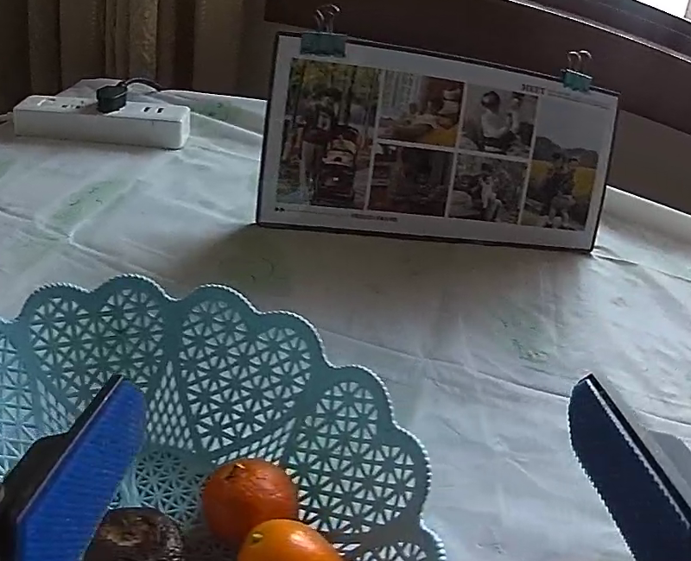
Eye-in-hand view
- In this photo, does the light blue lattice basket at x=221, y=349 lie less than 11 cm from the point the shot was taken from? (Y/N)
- N
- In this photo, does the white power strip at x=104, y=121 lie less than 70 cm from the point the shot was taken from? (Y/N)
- Y
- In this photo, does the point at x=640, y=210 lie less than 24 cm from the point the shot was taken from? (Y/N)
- N
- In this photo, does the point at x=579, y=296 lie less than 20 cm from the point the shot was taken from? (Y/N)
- N
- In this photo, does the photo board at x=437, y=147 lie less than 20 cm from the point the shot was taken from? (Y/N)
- N
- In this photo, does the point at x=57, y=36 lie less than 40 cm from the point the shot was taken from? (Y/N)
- N
